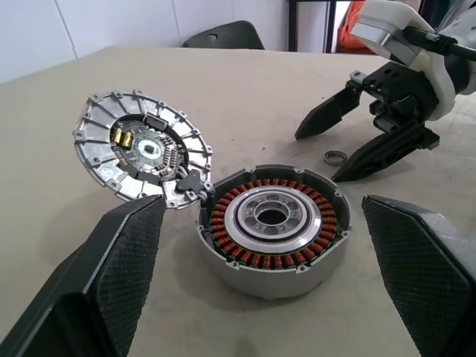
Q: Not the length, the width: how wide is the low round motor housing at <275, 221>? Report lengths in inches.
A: 3.5 in
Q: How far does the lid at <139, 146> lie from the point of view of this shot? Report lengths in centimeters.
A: 18.2 cm
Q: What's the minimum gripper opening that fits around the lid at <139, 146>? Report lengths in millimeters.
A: 85 mm
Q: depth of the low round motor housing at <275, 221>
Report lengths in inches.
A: 7.1 in
